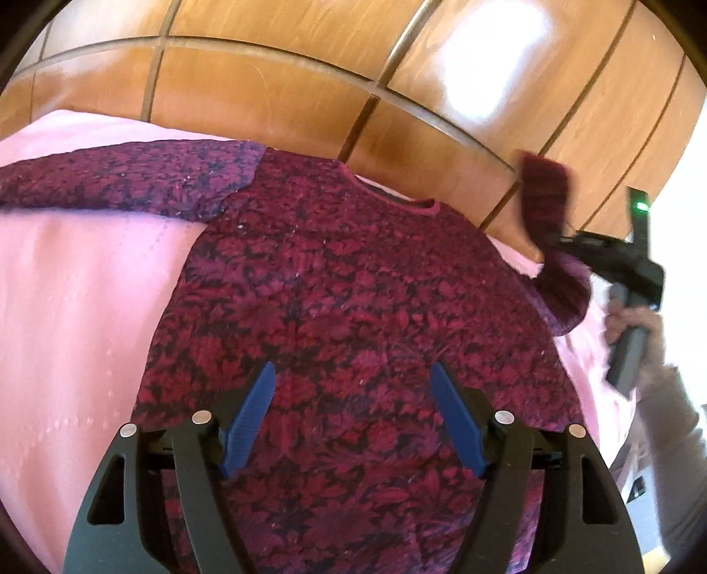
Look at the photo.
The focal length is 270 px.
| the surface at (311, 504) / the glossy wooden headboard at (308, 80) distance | 0.498 m |
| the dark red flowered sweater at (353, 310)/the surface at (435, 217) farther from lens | the surface at (435, 217) |
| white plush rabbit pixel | no white plush rabbit visible |
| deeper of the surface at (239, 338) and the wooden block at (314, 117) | not in the image |
